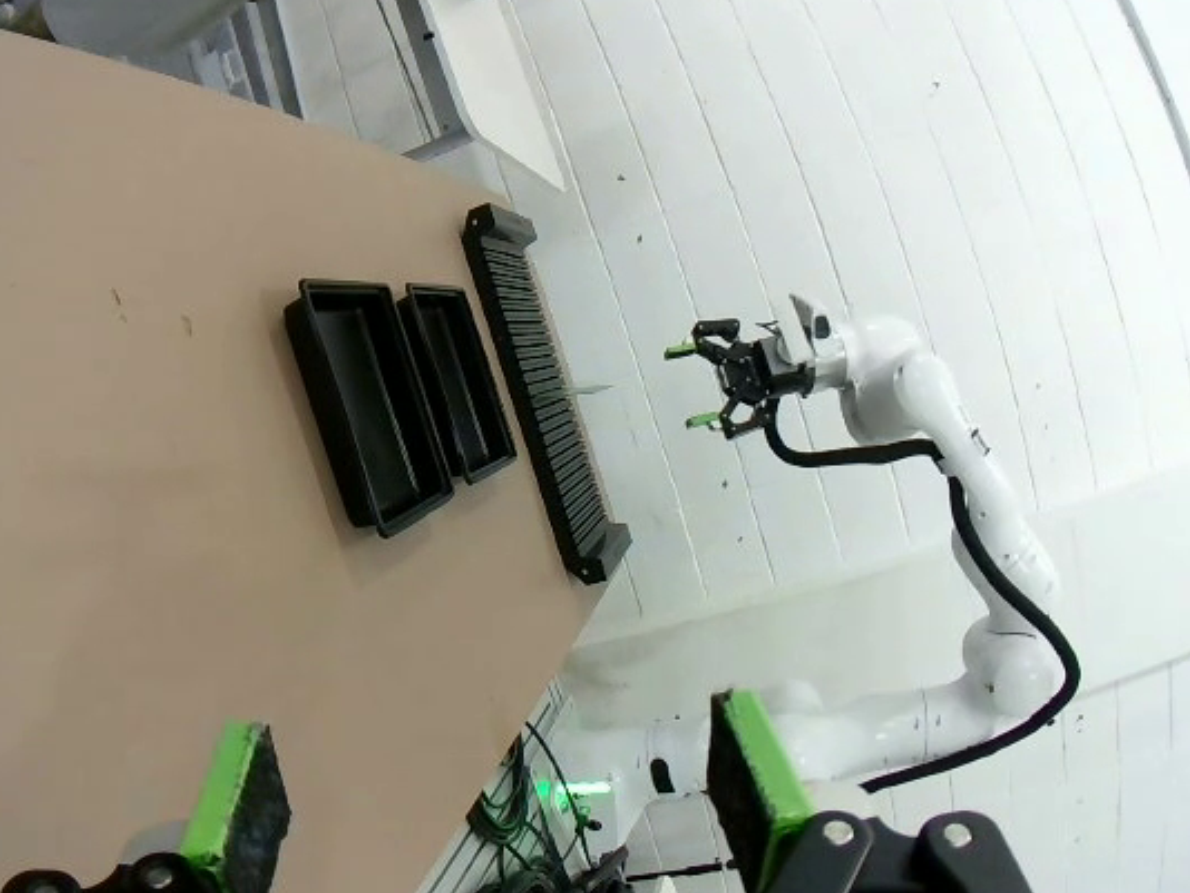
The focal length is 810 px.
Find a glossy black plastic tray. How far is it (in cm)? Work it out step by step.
Position in the image: (353, 426)
Opposite edges: (329, 280), (407, 527)
Size in pixels = sqrt((407 - 329)**2 + (527 - 280)**2) = 259 px
Actual size ~ 19.1 cm
Depth = focal length * actual size / size in pixels = 810 * 19.1 / 259 = 59.7 cm
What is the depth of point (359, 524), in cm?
56.8
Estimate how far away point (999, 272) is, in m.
1.790
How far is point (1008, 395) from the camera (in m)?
1.825
